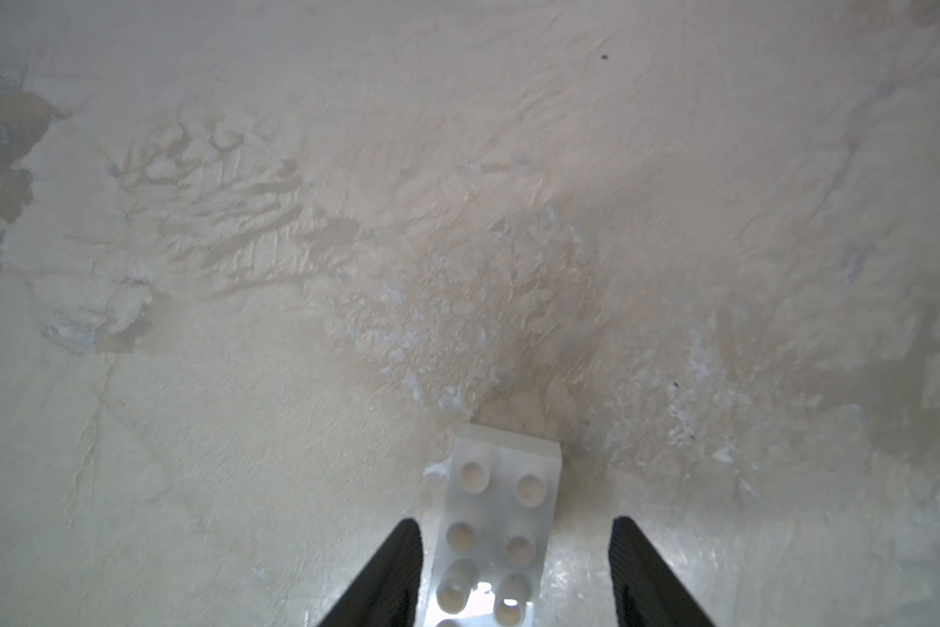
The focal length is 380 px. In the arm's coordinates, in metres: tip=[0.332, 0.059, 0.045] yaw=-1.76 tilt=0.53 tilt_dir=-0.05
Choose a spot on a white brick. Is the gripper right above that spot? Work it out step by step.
White brick: at (502, 480)
Going straight down, the gripper lands at: (520, 527)
Error right in the image ≈ -0.005 m
Error up in the image ≈ 0.012 m
Image right, in the arm's axes = (cos(yaw), sin(yaw)) = (cos(-1.76), sin(-1.76)) = (-0.188, -0.982)
Image up, in the arm's axes = (-sin(yaw), cos(yaw)) = (0.982, -0.188)
Move = error right × image right + error up × image up = -0.005 × (-0.188, -0.982) + 0.012 × (0.982, -0.188) = (0.013, 0.003) m
Goal = tip + move = (0.332, 0.059) + (0.013, 0.003) = (0.345, 0.062) m
Distance to move = √(0.013² + 0.003²) = 0.013 m
Lined up (within 0.02 m)? 0.013 < 0.02, so yes
